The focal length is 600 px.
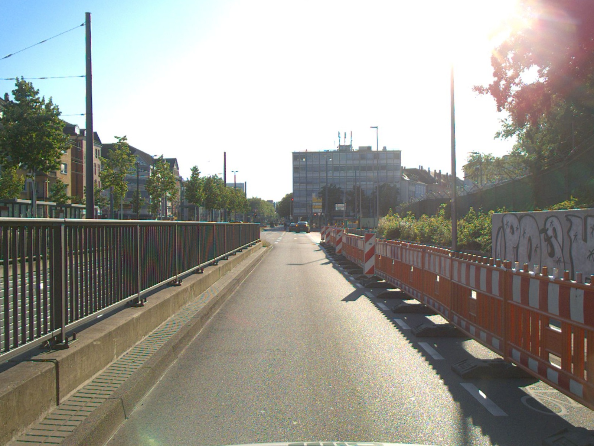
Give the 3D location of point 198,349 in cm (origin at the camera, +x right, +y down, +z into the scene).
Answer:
(-118, 144, 722)

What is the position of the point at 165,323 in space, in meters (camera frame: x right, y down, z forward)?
(-1.72, 1.26, 7.90)

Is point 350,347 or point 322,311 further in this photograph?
point 322,311

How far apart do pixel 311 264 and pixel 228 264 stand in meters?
6.66

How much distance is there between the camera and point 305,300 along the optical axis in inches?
463

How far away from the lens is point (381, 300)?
11.9 metres

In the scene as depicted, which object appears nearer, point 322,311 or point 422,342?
point 422,342

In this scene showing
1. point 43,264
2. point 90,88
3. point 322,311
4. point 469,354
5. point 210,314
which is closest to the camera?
point 43,264

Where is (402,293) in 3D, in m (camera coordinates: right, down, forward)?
(2.22, 1.40, 12.58)

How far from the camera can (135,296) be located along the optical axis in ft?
23.4

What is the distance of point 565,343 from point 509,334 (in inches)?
47.5

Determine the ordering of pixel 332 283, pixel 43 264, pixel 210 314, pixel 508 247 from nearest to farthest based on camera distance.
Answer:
pixel 43 264 → pixel 210 314 → pixel 508 247 → pixel 332 283

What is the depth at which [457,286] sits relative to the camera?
8226mm

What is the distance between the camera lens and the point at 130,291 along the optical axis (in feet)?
23.1

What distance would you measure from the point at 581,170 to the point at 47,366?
13775mm

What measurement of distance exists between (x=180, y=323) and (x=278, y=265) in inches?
536

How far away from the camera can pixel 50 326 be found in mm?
4698

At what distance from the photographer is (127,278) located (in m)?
6.92

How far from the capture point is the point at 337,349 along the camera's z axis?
7.32 metres

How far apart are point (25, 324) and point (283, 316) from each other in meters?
5.83

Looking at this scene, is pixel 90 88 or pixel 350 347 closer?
pixel 350 347

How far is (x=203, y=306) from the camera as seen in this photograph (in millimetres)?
9765

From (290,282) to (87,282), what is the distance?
10.2 meters
